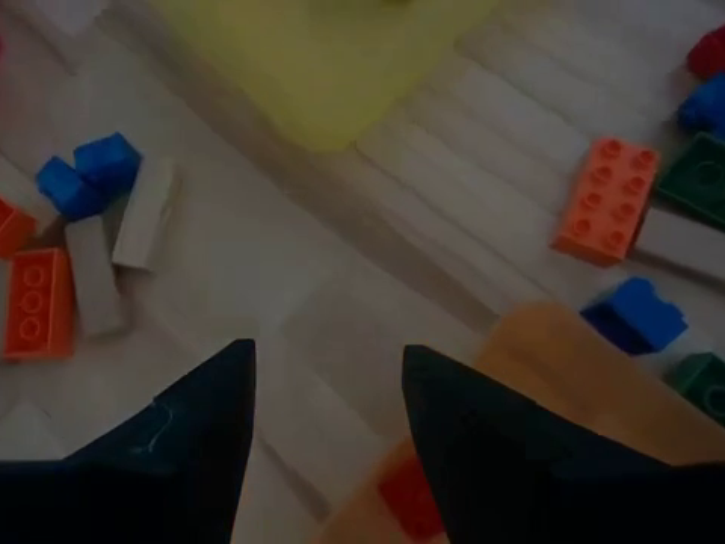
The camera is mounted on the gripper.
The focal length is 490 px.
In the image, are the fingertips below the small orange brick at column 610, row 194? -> yes
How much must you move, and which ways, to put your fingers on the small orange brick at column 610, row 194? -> right 15.9 cm, up 0.5 cm and forward 16.2 cm
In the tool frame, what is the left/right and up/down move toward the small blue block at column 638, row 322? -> right 15.4 cm and down 4.7 cm
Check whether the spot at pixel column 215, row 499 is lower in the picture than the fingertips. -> yes
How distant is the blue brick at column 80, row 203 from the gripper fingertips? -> 24.8 cm
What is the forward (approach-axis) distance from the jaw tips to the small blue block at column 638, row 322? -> 11.3 cm
